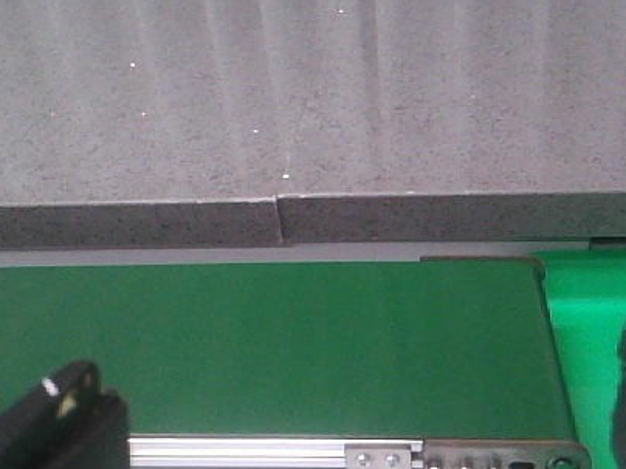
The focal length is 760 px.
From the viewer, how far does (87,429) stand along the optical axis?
4.16 inches

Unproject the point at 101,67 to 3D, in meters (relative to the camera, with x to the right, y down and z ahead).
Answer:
(-0.217, -0.173, 0.793)

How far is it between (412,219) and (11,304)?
27.3 centimetres

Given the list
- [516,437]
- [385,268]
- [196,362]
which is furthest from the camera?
[385,268]

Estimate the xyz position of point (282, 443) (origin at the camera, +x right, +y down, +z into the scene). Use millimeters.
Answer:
(-15, 106, 396)

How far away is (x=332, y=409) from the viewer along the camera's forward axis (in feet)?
1.337

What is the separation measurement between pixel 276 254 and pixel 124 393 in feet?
0.563

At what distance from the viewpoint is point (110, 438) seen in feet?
0.376

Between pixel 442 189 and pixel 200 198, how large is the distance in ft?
0.566

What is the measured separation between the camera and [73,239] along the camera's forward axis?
1.896 ft

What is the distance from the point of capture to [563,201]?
518 millimetres

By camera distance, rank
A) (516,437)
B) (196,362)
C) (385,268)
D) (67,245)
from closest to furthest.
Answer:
1. (516,437)
2. (196,362)
3. (385,268)
4. (67,245)

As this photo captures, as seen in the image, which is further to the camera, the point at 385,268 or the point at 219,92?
the point at 219,92

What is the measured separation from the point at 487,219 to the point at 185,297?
0.214m

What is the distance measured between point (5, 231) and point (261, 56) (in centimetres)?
32.4

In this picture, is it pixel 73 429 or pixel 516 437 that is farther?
pixel 516 437

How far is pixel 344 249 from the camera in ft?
1.842

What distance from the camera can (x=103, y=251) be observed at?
58.2 cm

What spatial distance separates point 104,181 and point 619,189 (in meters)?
0.373

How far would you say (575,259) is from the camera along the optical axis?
550mm

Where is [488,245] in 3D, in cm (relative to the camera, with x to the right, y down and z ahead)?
(12.7, 0.8, 54.8)

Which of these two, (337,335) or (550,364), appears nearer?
(550,364)

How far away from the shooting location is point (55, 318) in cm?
49.2
